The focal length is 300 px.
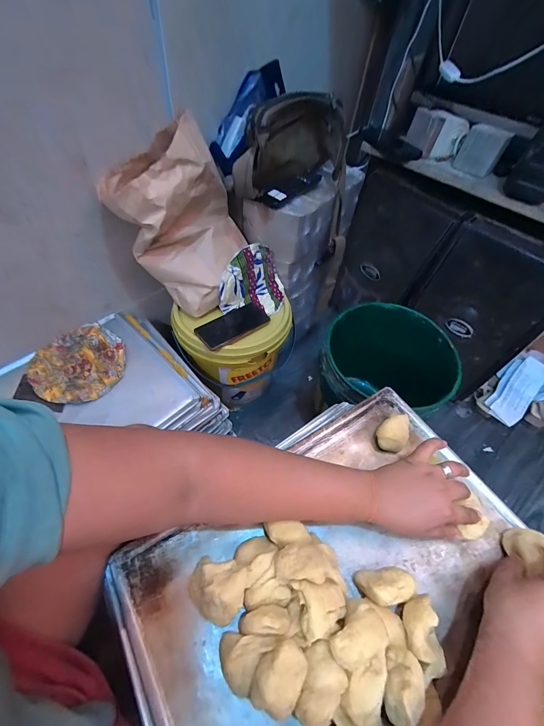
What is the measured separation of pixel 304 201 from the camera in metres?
0.686

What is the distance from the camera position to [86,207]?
53.4cm

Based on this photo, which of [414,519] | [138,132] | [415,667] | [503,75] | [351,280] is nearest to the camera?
[415,667]

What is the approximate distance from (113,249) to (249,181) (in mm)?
304

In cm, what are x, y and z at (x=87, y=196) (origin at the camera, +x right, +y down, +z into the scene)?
(-31.5, -28.4, 52.1)

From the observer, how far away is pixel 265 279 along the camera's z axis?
0.762m

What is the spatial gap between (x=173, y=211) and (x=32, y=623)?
60.7 cm

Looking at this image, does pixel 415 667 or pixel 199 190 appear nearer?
pixel 415 667

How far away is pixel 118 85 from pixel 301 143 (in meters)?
0.437

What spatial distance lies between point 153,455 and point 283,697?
226 mm

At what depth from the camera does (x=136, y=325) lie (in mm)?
766

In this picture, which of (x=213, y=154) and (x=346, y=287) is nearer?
(x=213, y=154)

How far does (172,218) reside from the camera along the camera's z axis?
1.947ft

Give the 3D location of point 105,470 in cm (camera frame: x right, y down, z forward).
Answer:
(-13.0, 8.4, 23.8)

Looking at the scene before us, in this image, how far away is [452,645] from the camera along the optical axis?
12.67 inches

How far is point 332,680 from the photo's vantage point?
261 mm

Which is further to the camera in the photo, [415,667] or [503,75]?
[503,75]

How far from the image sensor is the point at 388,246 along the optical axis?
933 mm

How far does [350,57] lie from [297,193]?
0.478 meters

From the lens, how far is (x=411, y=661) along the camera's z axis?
0.276 m

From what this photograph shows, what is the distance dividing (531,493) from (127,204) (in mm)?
1173

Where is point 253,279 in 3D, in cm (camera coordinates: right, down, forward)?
(-4.5, -19.9, 73.1)

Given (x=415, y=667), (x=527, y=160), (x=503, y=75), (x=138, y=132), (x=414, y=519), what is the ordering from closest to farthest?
(x=415, y=667)
(x=414, y=519)
(x=138, y=132)
(x=527, y=160)
(x=503, y=75)
